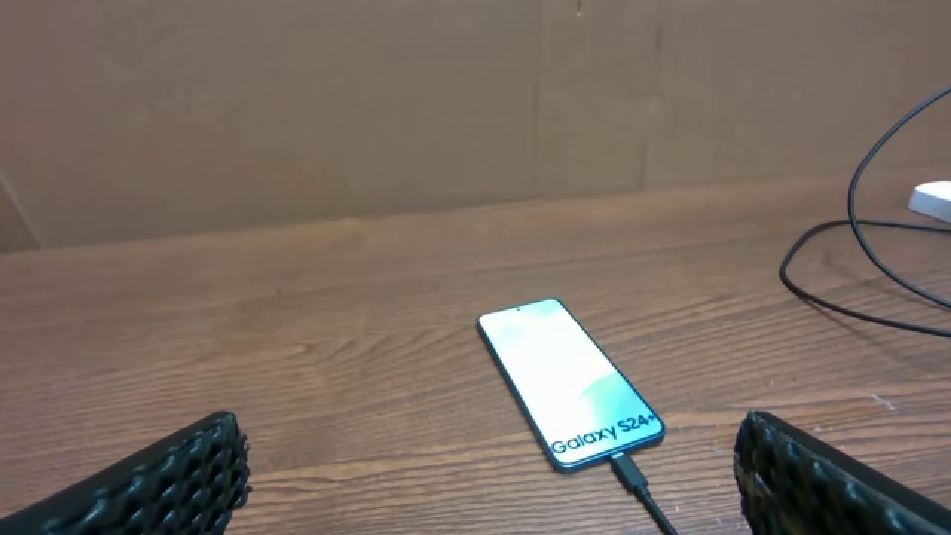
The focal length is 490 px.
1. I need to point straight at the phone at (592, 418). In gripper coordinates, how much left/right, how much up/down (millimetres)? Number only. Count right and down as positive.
[73, 145]
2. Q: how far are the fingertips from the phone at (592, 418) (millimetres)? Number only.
228
